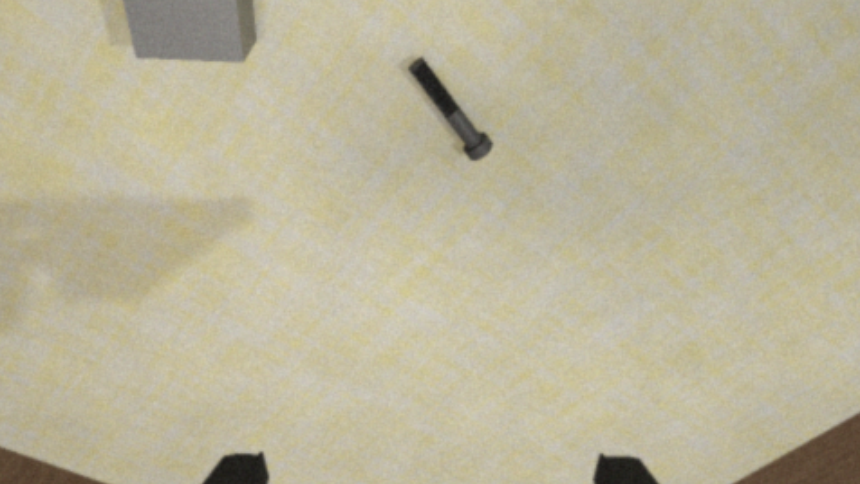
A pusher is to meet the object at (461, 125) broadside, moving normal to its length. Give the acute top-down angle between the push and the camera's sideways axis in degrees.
around 31°
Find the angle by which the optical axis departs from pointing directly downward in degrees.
around 34°
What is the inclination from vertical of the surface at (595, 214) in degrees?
around 90°
